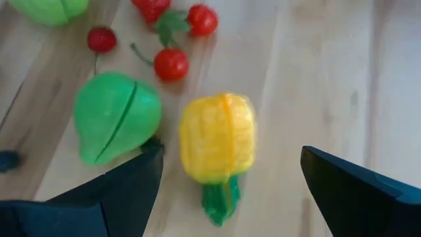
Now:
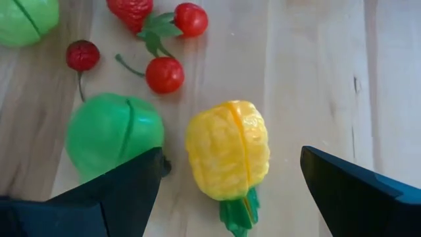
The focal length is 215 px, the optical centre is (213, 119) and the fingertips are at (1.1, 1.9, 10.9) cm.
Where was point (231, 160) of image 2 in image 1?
[216, 145]
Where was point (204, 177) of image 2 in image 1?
[190, 158]
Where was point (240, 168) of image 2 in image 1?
[224, 154]
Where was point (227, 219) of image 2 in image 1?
[207, 204]
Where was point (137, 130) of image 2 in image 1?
[136, 107]
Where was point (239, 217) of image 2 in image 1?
[218, 203]
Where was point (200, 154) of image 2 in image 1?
[188, 137]
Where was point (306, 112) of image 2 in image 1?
[301, 115]
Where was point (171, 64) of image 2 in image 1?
[178, 56]
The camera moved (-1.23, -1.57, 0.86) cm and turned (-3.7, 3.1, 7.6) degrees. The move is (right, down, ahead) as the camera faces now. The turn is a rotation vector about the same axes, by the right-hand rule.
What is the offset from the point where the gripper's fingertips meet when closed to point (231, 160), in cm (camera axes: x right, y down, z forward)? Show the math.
In image 1: (216, 145)
Lens distortion: small
With the camera's turn undone = (216, 145) rotated by (3.7, -3.1, -7.6) degrees = (207, 131)
Parallax in y = 131 - 160 = -29 px
Pixels from centre = 131 - 119 = 12 px
Depth = (focal length · move down - pixels from centre · move ahead) / parallax = (215 · (-1.57) - 12 · 0.86) / (-29) = (-337.55 - 10.32) / (-29) = -347.87 / (-29) = 12.0 cm
Right of the camera = (x - centre x) · depth / focal length = (231 - 213) · 12.0 / 215 = 1.0 cm
Down from the camera = (y - centre y) · depth / focal length = (160 - 119) · 12.0 / 215 = 2.3 cm
Offset = (right, down, depth) - fingertips = (1.0, 2.3, 12.0) - (1.1, 1.9, 10.9) = (-0.1, 0.4, 1.1) cm
Is that point where the fingertips would close? maybe
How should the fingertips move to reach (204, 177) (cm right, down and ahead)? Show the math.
In image 1: (190, 158)
Lens distortion: small
With the camera's turn undone = (190, 158) rotated by (3.7, -3.1, -7.6) degrees = (183, 147)
Parallax in y = 147 - 177 = -30 px
Pixels from centre = 147 - 119 = 28 px
Depth = (focal length · move down - pixels from centre · move ahead) / parallax = (215 · (-1.57) - 28 · 0.86) / (-30) = (-337.55 - 24.08) / (-30) = -361.63 / (-30) = 12.1 cm
Right of the camera = (x - centre x) · depth / focal length = (204 - 213) · 12.1 / 215 = -0.5 cm
Down from the camera = (y - centre y) · depth / focal length = (177 - 119) · 12.1 / 215 = 3.3 cm
Offset = (right, down, depth) - fingertips = (-0.5, 3.3, 12.1) - (1.1, 1.9, 10.9) = (-1.6, 1.4, 1.2) cm
Is that point where the fingertips would close? maybe
